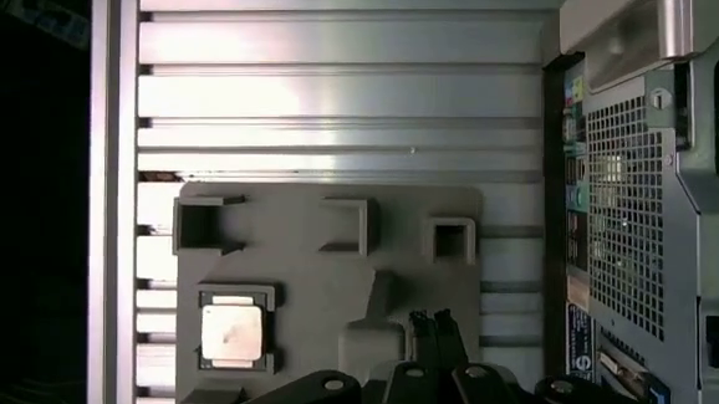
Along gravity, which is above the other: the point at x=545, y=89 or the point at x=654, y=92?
the point at x=654, y=92
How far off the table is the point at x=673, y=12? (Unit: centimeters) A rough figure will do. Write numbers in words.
sixteen centimetres
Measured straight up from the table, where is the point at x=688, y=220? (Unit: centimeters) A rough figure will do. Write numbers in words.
sixteen centimetres
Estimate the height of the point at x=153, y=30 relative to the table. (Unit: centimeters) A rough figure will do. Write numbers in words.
zero centimetres
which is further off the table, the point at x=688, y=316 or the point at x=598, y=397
the point at x=598, y=397
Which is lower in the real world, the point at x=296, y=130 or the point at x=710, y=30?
the point at x=296, y=130
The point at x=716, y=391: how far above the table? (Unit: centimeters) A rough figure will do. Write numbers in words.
seventeen centimetres
